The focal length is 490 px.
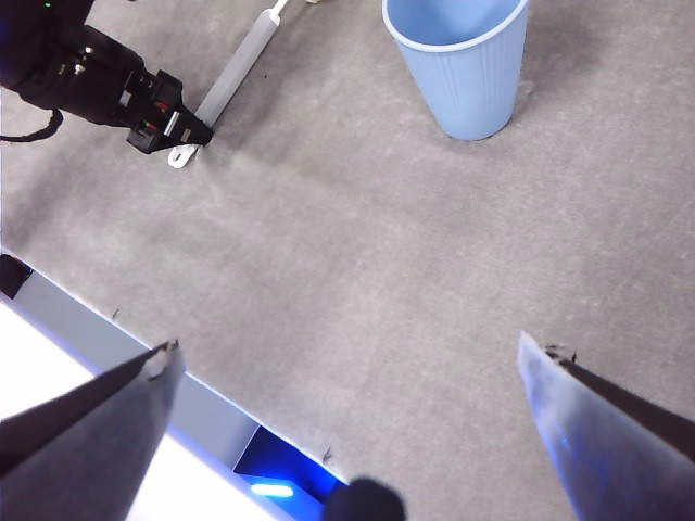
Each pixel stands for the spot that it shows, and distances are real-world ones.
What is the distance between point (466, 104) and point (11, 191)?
1.524 ft

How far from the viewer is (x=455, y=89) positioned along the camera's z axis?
0.957ft

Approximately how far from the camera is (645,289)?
28.7 centimetres

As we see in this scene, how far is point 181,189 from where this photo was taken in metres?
0.429

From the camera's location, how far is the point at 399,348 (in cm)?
32.2

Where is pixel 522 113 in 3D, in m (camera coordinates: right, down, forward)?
(0.119, -0.104, 0.351)

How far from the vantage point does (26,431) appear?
0.238 feet

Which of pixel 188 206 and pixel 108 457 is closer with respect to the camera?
pixel 108 457

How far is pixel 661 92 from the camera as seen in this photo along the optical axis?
1.065 feet

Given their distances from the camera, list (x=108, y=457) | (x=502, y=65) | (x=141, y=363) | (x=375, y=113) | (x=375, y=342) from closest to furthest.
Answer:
(x=108, y=457)
(x=141, y=363)
(x=502, y=65)
(x=375, y=342)
(x=375, y=113)

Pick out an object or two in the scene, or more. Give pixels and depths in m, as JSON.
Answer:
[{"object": "cup", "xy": [456, 65], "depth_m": 0.268}]

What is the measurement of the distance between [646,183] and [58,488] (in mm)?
340

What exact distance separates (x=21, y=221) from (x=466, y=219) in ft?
1.406

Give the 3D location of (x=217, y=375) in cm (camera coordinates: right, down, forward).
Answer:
(-10.1, 8.5, 35.7)

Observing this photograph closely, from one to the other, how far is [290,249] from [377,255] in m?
0.070

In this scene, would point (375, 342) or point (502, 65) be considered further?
point (375, 342)

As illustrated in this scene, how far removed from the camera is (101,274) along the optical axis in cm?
42.4

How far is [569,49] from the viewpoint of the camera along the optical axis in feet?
1.172
